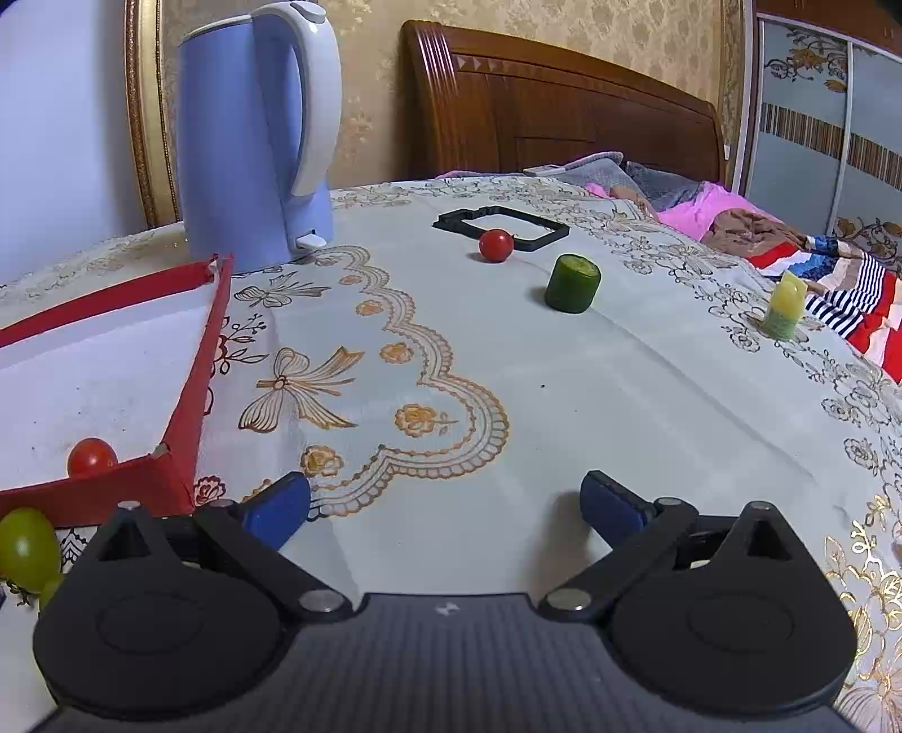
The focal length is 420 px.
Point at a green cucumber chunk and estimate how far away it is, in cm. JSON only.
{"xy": [573, 283], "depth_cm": 25.7}
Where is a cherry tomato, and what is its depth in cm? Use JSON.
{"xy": [92, 457], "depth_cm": 13.0}
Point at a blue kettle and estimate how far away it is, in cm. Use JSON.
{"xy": [253, 135], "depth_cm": 26.6}
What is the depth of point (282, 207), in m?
0.308
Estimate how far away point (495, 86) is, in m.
0.880
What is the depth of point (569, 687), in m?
0.039
